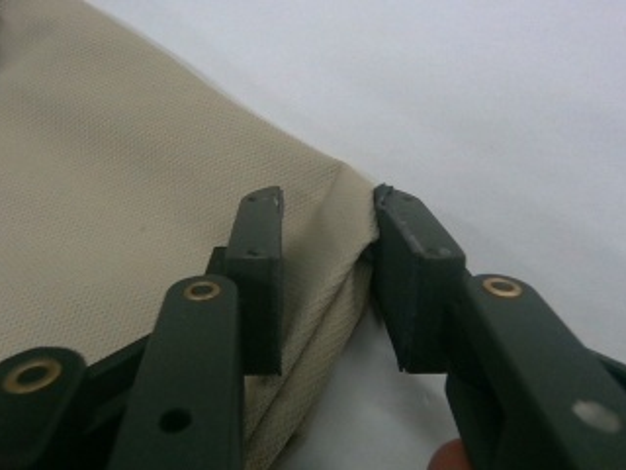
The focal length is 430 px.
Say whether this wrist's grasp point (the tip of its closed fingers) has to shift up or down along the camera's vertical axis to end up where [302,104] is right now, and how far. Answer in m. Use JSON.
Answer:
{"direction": "up", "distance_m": 0.048}

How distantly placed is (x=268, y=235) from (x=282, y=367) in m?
0.027

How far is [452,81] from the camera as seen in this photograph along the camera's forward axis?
0.137 meters

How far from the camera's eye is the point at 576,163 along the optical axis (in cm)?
12.1

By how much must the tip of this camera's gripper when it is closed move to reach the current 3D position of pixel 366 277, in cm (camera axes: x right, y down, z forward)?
(0.8, 0.3, -1.7)

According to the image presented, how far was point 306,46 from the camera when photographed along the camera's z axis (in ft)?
0.489

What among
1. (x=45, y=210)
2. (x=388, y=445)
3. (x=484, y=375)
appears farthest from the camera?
(x=45, y=210)

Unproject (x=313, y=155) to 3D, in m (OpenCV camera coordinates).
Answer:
(0.000, -0.021, 0.113)

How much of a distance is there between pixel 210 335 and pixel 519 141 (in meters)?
0.107

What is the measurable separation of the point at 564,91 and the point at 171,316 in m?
0.132

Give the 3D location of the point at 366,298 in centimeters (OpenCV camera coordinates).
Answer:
(1.2, 1.4, 9.7)

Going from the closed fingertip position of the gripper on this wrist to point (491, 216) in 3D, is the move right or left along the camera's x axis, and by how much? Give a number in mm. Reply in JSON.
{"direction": "right", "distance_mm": 43}

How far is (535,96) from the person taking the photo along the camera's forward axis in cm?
13.2

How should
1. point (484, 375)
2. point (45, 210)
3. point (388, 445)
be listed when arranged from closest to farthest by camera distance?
point (484, 375) → point (388, 445) → point (45, 210)

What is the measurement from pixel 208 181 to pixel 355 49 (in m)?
0.072

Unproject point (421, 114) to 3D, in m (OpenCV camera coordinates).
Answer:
(0.033, -0.037, 0.132)

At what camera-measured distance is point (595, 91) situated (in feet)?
0.430

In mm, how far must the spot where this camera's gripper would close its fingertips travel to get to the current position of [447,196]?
37

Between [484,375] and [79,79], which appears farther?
[79,79]

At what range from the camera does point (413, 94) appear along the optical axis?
0.446 feet

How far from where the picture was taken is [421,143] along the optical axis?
0.127m

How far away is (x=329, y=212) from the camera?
104 mm

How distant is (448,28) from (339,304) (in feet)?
0.360

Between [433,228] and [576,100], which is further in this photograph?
[576,100]

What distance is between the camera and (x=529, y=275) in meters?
0.107

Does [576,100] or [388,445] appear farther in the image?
[576,100]

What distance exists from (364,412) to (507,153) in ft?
0.268
